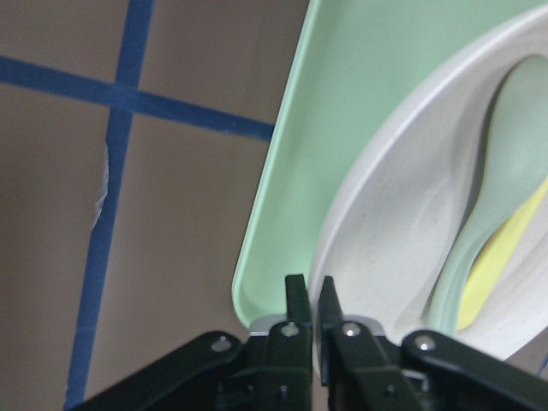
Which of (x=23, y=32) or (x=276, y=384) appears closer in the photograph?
(x=276, y=384)

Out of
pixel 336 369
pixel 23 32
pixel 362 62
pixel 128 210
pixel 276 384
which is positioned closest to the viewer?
pixel 276 384

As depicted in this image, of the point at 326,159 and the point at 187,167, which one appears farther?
the point at 326,159

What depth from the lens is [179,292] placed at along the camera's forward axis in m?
0.224

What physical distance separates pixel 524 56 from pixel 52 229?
0.204m

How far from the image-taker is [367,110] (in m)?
0.235

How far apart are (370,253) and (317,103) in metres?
0.095

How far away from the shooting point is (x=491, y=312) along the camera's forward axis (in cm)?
22.8

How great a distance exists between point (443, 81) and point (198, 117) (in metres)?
0.115

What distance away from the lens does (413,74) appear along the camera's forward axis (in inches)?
9.45

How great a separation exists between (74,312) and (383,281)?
15.3 centimetres

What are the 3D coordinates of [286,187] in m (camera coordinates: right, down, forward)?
(0.003, -0.009, 0.229)

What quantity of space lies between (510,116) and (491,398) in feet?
0.335

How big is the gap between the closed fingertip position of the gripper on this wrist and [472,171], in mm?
83

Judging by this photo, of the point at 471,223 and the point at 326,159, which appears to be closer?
the point at 471,223

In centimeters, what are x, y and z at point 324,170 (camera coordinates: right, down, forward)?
(2.5, -2.0, 23.6)

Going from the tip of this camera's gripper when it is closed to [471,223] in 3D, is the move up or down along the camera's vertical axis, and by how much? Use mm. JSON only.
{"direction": "up", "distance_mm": 30}

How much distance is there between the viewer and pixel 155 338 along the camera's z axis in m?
0.228

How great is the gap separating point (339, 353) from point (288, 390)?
2.7 cm

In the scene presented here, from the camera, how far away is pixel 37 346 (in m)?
0.201

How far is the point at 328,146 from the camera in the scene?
0.232 meters

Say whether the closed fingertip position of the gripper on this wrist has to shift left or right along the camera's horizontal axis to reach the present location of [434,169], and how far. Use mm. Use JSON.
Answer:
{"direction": "right", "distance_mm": 46}

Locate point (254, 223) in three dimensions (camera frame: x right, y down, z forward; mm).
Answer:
(-15, 11, 228)

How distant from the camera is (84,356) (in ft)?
0.700

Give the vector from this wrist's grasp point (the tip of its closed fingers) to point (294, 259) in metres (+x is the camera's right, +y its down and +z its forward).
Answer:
(-0.003, -0.004, 0.091)

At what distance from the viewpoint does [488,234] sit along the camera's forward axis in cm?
17.6

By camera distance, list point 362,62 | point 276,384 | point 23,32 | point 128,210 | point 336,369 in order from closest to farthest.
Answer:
point 276,384, point 336,369, point 23,32, point 128,210, point 362,62
